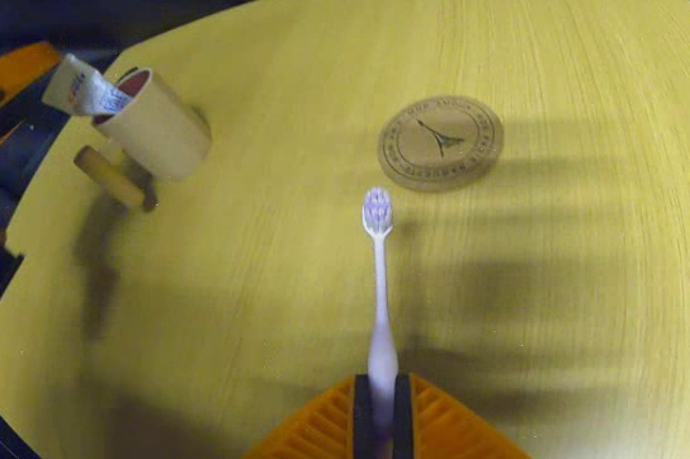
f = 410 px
The round coaster: how wide? Round it.
=> 9 centimetres.
How far off is the round coaster at [440, 146] from the toothbrush at [378, 203]? Round it.
=> 11 centimetres.
